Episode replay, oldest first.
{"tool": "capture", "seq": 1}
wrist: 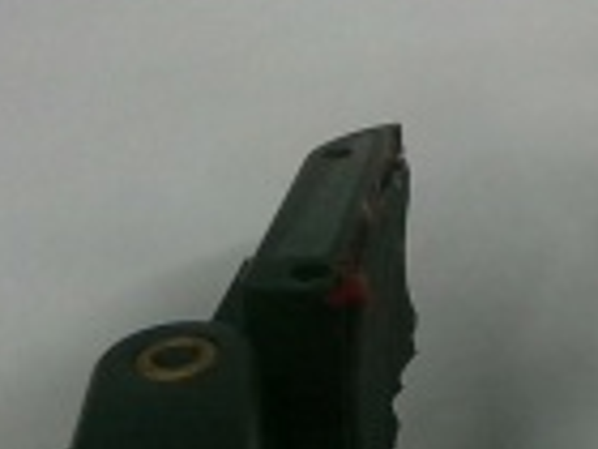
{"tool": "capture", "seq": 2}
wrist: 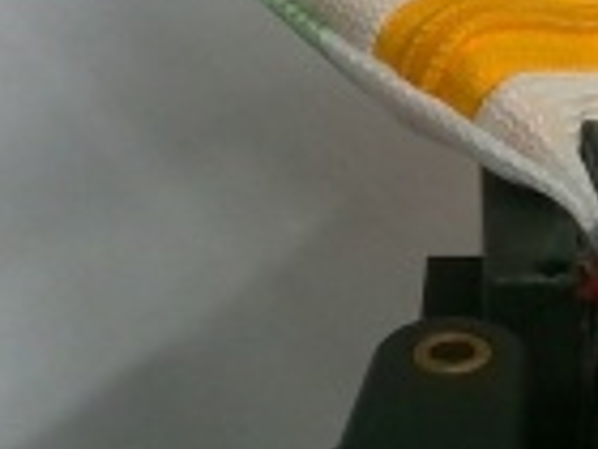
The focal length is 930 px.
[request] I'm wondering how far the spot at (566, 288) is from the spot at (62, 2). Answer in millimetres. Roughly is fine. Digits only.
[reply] 93
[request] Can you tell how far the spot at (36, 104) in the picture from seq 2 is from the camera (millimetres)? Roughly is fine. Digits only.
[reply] 135
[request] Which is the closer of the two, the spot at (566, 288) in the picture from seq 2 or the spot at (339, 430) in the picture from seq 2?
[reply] spot at (566, 288) in the picture from seq 2
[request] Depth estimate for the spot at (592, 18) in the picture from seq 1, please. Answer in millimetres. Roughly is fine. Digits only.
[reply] 157
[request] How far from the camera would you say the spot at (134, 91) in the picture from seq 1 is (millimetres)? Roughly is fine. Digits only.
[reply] 163
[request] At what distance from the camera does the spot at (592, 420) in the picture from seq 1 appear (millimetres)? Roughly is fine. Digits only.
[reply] 128
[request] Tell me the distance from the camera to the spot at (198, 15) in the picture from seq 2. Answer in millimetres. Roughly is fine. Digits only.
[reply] 136
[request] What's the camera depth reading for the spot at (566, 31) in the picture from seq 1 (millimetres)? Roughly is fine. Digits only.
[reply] 157
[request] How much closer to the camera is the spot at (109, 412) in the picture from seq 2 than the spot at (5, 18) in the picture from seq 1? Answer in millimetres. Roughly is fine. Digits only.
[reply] 50
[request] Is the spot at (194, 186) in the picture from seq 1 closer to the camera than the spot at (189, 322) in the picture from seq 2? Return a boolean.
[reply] False
